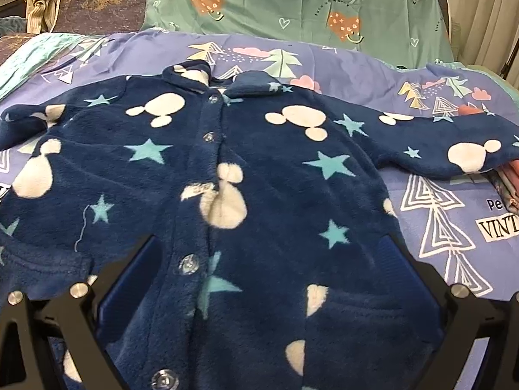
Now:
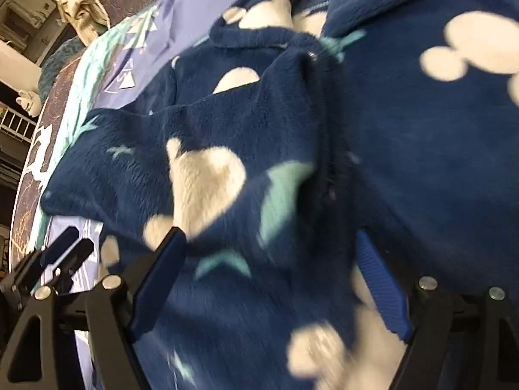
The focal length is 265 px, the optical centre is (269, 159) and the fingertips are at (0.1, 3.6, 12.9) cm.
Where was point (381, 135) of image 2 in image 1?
[238, 133]
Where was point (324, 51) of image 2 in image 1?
[222, 100]
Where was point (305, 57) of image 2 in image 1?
[212, 99]
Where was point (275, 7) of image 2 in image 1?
[202, 75]
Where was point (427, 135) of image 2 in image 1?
[259, 137]
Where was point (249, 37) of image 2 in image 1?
[186, 81]
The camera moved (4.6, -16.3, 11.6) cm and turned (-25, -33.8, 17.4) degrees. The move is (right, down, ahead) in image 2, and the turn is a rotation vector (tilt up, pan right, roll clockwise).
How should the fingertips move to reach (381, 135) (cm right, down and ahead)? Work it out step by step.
Match in image 1: (238, 133)
Lens distortion: small
Without the rotation = (238, 133) rotated by (25, 33.8, -17.4) degrees = (382, -25)
Shift in y = -25 - 135 = -160 px
Pixels from centre = -25 - 159 = -184 px
Depth = (focal length * move down - pixels from centre * move ahead) / shift = (265 * (-16.3) - (-184) * 11.6) / (-160) = (-4319.5 - (-2134.4)) / (-160) = -2185.1 / (-160) = 13.7 cm
Right of the camera: about 6.3 cm
Down from the camera: about -1.3 cm
From the fingertips = (right, down, depth) - fingertips = (6.3, -1.3, 13.7) - (0.1, 3.6, 12.9) = (6.2, -4.9, 0.8) cm
Between the fingers? no
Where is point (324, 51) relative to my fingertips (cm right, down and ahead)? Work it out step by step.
Match in image 1: (222, 100)
Lens distortion: small
Without the rotation = (222, 100) rotated by (25, 33.8, -17.4) degrees = (350, -59)
Shift in y = -59 - 51 = -110 px
Pixels from centre = -59 - 159 = -218 px
Depth = (focal length * move down - pixels from centre * move ahead) / shift = (265 * (-16.3) - (-218) * 11.6) / (-110) = (-4319.5 - (-2528.8)) / (-110) = -1790.7 / (-110) = 16.3 cm
Right of the camera: about 3.7 cm
Down from the camera: about -7.2 cm
From the fingertips = (right, down, depth) - fingertips = (3.7, -7.2, 16.3) - (0.1, 3.6, 12.9) = (3.6, -10.8, 3.4) cm
Between the fingers? no
